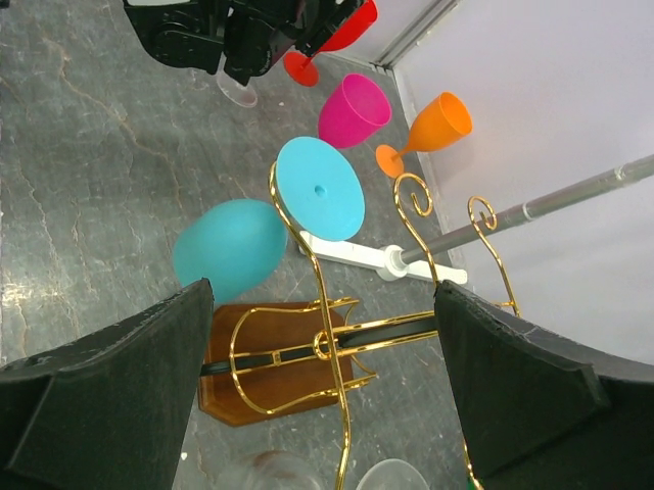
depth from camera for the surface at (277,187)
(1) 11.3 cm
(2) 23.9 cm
2
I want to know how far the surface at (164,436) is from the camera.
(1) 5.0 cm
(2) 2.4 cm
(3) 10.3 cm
3
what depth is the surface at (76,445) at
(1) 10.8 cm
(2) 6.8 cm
2
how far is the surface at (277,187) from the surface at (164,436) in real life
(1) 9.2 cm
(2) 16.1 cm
2
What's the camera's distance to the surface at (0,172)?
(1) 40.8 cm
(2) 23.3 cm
1
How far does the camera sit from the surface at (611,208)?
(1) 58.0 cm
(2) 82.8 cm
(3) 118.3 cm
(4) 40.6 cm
1
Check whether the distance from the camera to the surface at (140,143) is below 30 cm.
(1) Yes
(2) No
2
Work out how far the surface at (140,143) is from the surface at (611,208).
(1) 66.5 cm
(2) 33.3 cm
1
